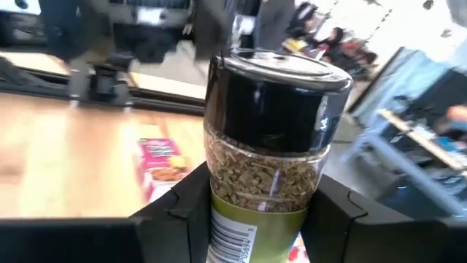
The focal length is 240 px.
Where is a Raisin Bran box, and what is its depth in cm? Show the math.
Position in the image: (161, 161)
Opposite edges: (137, 172), (184, 159)
Apparent size = √((184 − 137)² + (172 − 159)²) = 49 px
Actual size ≈ 8.6 cm
Depth = focal length × actual size / apparent size = 240 × 8.6 / 49 = 42.1 cm
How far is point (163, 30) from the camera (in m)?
0.182
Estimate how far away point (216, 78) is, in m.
0.069
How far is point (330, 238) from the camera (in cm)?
6.9
